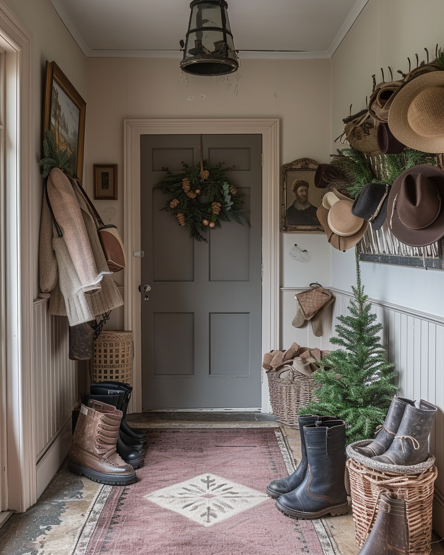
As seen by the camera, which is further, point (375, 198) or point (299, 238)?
point (299, 238)

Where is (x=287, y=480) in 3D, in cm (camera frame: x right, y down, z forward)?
(32, 98, 244)

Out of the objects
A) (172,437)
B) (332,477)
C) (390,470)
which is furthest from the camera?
(172,437)

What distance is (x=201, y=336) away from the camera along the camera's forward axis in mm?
3791

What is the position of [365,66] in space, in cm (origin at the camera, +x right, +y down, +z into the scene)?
(83, -122, 292)

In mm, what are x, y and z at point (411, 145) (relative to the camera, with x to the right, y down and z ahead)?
(707, -491, 1882)

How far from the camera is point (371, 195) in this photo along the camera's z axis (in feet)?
7.36

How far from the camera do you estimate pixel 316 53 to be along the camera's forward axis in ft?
12.1

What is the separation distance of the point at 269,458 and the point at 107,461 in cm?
92

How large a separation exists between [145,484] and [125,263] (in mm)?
1433

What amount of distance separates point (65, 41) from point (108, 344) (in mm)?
1965

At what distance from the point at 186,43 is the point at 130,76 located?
3.90 feet

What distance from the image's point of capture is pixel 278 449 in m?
3.06

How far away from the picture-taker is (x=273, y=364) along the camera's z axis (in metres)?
3.34

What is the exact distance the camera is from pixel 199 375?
12.5 ft

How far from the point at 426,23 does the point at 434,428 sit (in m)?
1.70

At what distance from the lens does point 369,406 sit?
2.31m

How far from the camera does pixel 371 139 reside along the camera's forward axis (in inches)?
96.8

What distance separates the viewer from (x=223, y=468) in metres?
2.78

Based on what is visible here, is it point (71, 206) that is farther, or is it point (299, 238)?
point (299, 238)

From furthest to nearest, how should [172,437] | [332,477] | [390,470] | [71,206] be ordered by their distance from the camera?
[172,437]
[71,206]
[332,477]
[390,470]

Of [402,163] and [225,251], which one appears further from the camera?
[225,251]

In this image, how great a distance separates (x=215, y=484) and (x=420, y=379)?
115cm
